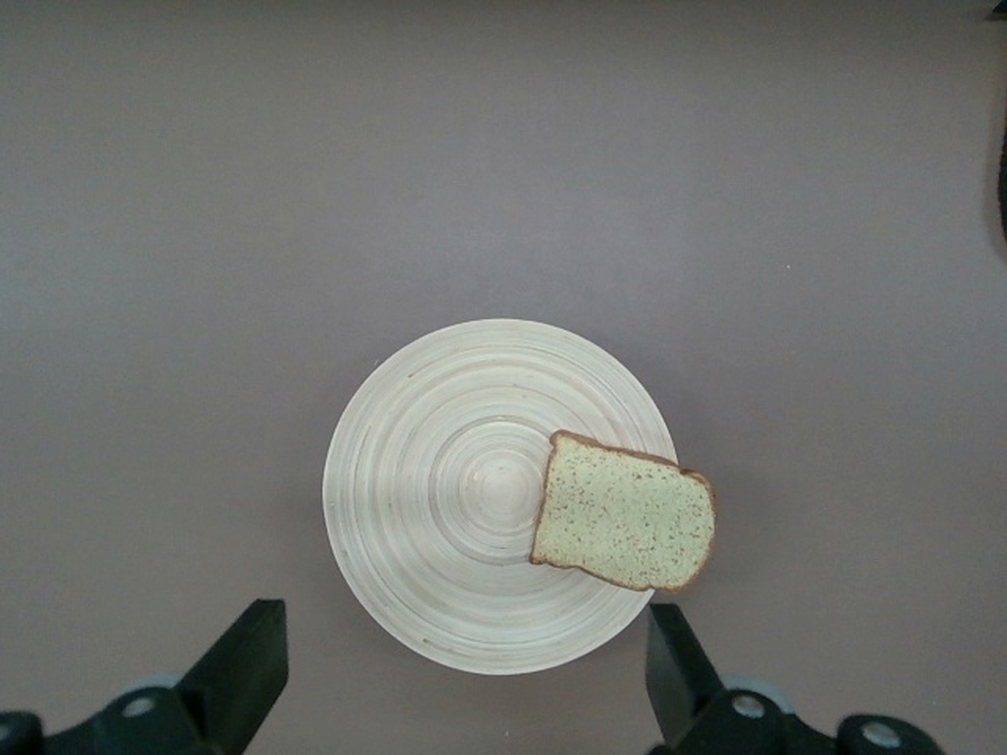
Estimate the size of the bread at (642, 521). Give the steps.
Actual size: about 13.8 cm
Opposite edges: (544, 495), (711, 539)
Apparent size = sqrt((711 - 544)^2 + (539 - 495)^2) = 173 px
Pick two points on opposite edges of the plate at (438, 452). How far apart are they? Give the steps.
Actual size: about 30.0 cm
Opposite edges: (463, 669), (524, 321)
Apparent size = sqrt((524 - 463)^2 + (669 - 321)^2) = 353 px
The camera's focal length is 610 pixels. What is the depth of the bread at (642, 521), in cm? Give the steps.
Distance from the camera = focal length * actual size / apparent size = 610 * 13.8 / 173 = 48.7 cm
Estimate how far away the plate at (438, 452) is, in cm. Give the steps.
Distance from the camera = focal length * actual size / apparent size = 610 * 30.0 / 353 = 51.8 cm
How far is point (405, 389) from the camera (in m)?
0.516
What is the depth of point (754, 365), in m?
0.534
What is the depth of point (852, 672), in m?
0.541
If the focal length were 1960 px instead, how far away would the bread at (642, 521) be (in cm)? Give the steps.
Distance from the camera = focal length * actual size / apparent size = 1960 * 13.8 / 173 = 156.3 cm
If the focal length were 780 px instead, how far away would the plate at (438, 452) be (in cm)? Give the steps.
Distance from the camera = focal length * actual size / apparent size = 780 * 30.0 / 353 = 66.3 cm
